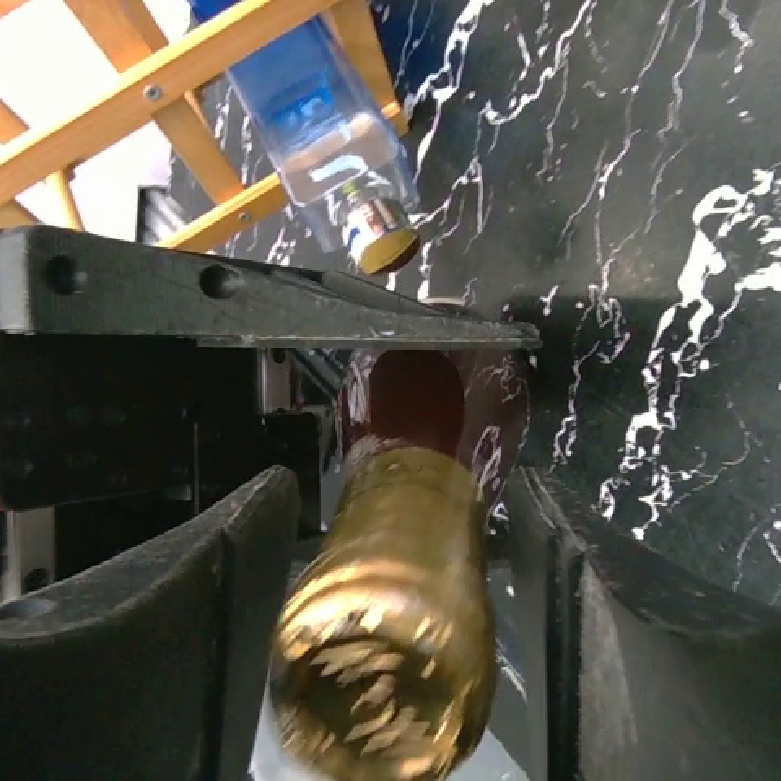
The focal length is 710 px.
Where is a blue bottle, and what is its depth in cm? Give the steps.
Pixel: (331, 142)
Opposite edges: (283, 184), (389, 123)
Span in pixels = sqrt((389 - 283)^2 + (184 - 123)^2) = 122 px
True span ≈ 6.2 cm
Depth = focal length * true span / span in pixels = 710 * 6.2 / 122 = 36.1 cm
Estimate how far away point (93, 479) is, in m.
0.167
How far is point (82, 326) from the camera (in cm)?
15.0
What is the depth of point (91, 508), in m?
0.173
